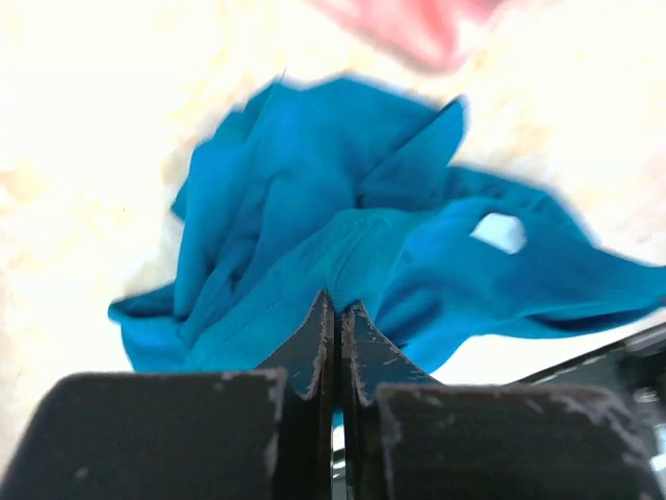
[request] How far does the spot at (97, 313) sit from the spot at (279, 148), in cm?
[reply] 16.4 centimeters.
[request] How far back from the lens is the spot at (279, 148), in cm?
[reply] 25.5 centimeters.
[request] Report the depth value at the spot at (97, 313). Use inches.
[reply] 10.6 inches.
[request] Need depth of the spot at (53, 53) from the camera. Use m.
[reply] 0.262 meters.
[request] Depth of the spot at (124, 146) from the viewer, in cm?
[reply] 27.3 centimeters.
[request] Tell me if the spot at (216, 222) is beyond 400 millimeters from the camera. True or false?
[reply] False.
